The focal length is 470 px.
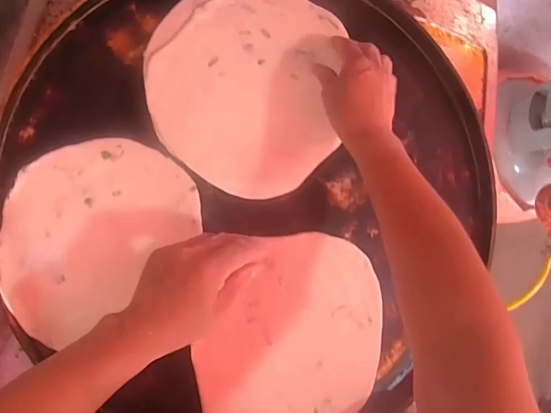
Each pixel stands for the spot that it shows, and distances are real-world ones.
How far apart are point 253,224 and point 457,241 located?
0.225m

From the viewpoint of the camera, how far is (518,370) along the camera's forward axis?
0.278 metres

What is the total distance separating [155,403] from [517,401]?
1.151 feet

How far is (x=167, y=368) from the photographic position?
1.487 ft

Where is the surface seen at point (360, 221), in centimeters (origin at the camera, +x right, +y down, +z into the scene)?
(9.6, 1.7, 52.6)

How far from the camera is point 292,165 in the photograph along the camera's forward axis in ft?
1.674

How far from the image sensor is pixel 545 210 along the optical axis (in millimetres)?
740

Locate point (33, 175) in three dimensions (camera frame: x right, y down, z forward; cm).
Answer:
(-24.4, -3.5, 43.0)

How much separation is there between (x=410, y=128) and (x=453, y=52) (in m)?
0.170

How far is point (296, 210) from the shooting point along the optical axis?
50.9cm

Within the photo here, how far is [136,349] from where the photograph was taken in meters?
0.333

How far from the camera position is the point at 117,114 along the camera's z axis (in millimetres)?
457

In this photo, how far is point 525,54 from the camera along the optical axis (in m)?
0.886

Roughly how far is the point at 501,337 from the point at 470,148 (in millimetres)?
333

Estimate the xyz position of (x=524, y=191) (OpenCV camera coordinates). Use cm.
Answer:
(50.8, -3.7, 84.8)

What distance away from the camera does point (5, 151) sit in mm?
421
